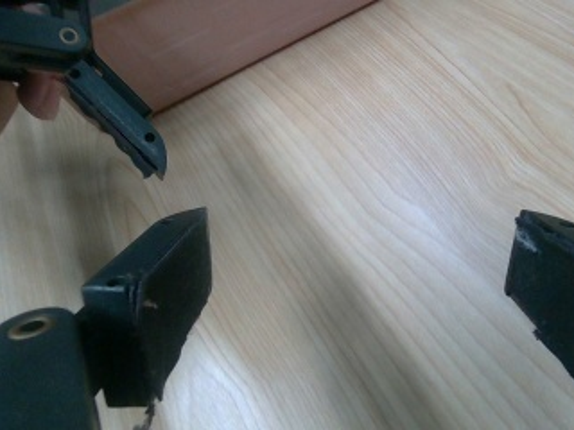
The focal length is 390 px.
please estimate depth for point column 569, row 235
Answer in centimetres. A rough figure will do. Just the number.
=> 7
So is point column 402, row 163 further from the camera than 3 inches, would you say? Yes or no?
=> Yes.
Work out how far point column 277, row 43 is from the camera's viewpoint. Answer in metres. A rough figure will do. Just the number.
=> 0.27
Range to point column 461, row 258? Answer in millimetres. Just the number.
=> 175
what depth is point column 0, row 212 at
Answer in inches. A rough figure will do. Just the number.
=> 10
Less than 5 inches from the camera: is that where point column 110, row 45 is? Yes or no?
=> No.
